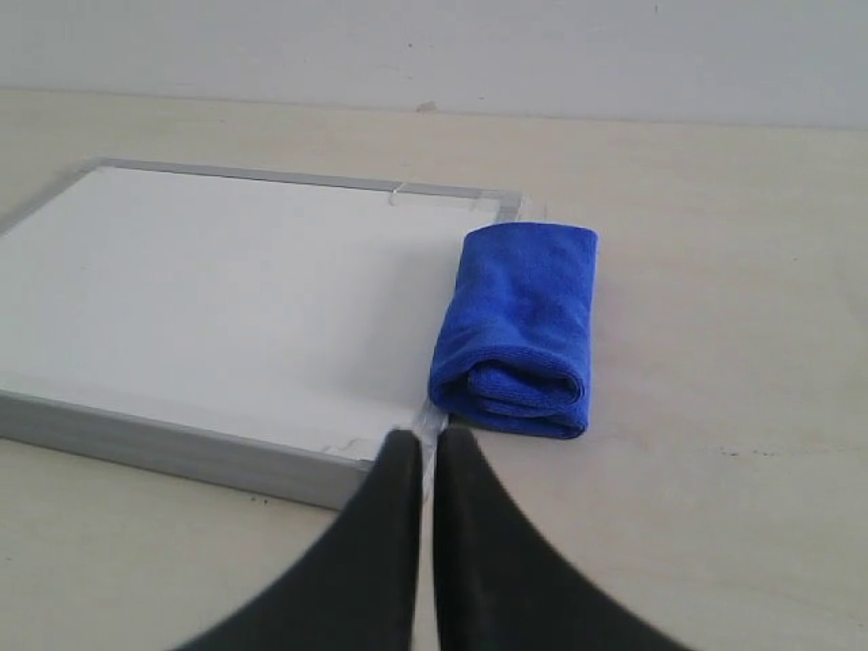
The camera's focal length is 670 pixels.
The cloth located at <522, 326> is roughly 8 centimeters across.
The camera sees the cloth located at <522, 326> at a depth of 36 centimeters.
